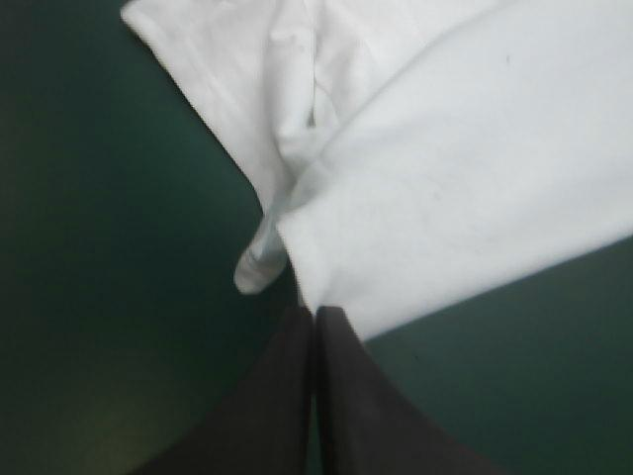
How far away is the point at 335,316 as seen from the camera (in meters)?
0.110

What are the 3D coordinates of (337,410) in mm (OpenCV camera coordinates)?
(4, 30, 76)

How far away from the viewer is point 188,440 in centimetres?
6.6

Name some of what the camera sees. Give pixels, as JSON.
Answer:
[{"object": "loose sleeve", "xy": [262, 268]}, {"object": "cloth", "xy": [445, 178]}]

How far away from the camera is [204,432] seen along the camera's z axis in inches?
2.68

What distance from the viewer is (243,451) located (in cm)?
6.3

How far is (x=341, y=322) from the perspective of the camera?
0.107 metres

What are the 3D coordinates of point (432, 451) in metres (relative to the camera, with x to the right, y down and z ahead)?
(0.015, 0.030, 0.063)

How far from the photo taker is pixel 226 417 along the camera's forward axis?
0.238 feet

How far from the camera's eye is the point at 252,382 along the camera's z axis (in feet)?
0.274

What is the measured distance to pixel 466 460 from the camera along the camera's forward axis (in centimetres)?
6.1
